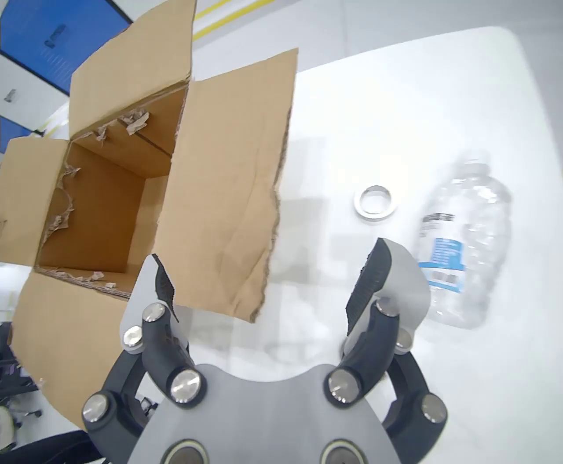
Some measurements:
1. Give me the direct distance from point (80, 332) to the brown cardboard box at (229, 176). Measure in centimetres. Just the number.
21.9
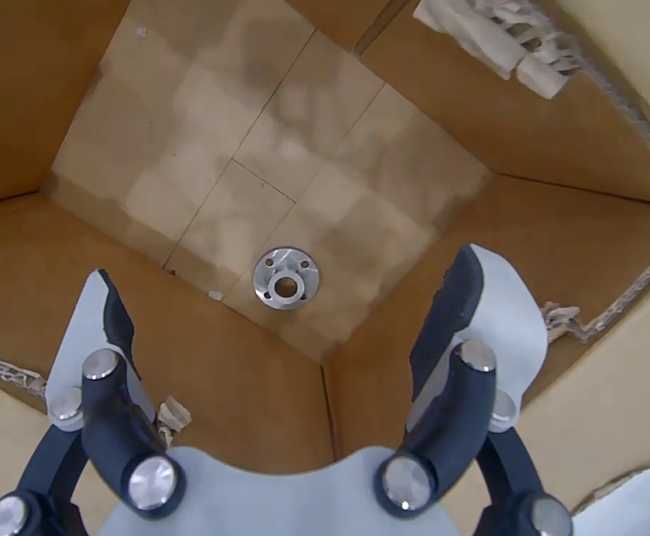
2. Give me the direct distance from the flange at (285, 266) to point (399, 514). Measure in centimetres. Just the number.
23.9
